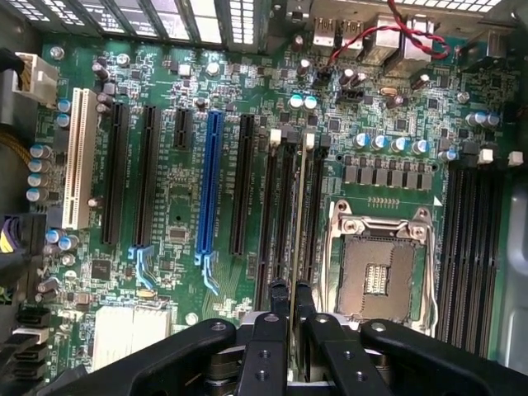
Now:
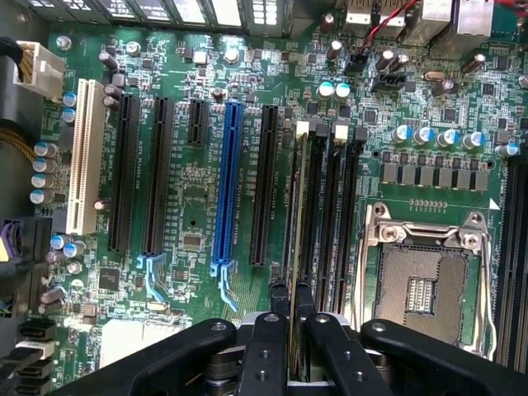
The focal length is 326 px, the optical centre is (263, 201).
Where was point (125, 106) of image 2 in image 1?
[117, 113]
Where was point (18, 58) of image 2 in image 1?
[20, 70]
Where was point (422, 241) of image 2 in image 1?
[378, 233]
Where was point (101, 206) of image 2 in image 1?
[95, 203]
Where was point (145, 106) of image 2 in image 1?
[134, 113]
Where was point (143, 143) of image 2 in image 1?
[133, 147]
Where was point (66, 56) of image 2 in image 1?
[59, 65]
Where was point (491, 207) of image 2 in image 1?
[435, 204]
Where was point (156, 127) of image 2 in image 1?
[145, 132]
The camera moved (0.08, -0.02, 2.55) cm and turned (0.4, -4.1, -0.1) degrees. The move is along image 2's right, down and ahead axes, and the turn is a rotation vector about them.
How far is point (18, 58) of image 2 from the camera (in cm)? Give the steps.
Same point in image 1: (20, 70)
Lens distortion: small
With the camera's turn undone = (20, 70) rotated by (-0.4, 4.1, 0.1) degrees = (55, 78)
Shift in x = 55 - 18 = 37 px
Pixels from centre = 55 - 263 = -208 px
Depth = (focal length * move right - pixels from centre * move ahead) / shift = (326 * 0.08 - (-208) * 2.55) / 37 = (26.08 - (-530.4)) / 37 = 556.48 / 37 = 15.0 cm
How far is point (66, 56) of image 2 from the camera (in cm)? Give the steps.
Same point in image 1: (59, 65)
Lens distortion: small
With the camera's turn undone = (59, 65) rotated by (-0.4, 4.1, 0.1) degrees = (91, 73)
Shift in x = 91 - 66 = 25 px
Pixels from centre = 91 - 263 = -172 px
Depth = (focal length * move right - pixels from centre * move ahead) / shift = (326 * 0.08 - (-172) * 2.55) / 25 = (26.08 - (-438.6)) / 25 = 464.68 / 25 = 18.6 cm
